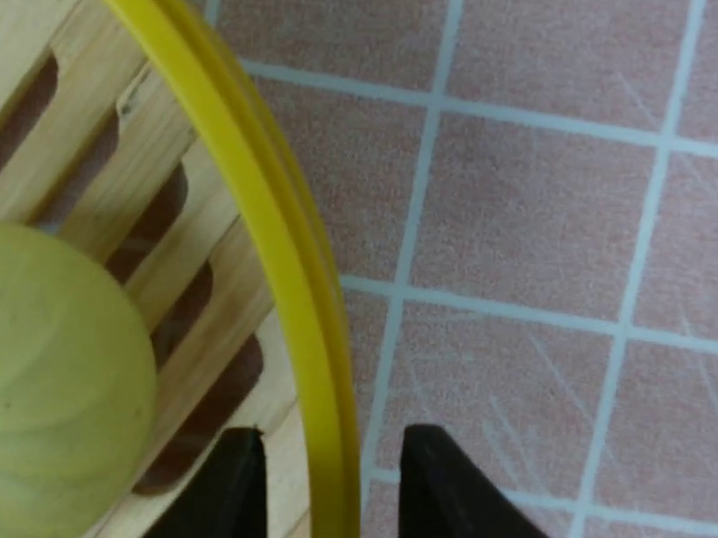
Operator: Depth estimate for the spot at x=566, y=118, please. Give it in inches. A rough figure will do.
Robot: Around 7 inches.
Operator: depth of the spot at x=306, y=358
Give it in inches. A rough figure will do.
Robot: Around 4 inches.
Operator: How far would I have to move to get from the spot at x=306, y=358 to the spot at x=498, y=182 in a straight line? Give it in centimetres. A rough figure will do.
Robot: Around 8 centimetres.
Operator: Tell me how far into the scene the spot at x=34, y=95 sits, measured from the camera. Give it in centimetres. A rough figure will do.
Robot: Around 16 centimetres.
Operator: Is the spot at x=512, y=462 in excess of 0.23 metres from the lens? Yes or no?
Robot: No.
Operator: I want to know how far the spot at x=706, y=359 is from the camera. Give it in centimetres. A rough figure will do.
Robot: Around 18 centimetres.
